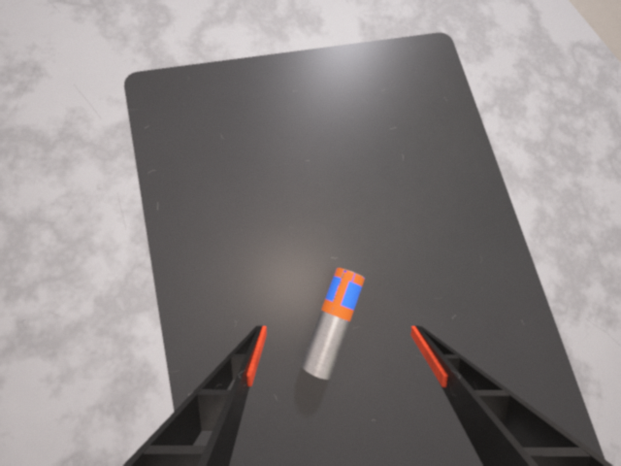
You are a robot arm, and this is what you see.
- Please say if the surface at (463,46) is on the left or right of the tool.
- Right
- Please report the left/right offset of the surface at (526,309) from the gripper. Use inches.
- Right 6.2 in
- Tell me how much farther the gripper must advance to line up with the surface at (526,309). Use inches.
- 3.1 in
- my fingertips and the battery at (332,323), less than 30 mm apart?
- Nope
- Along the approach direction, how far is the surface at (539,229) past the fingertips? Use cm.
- 10.7 cm
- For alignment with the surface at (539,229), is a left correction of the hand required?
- Nope
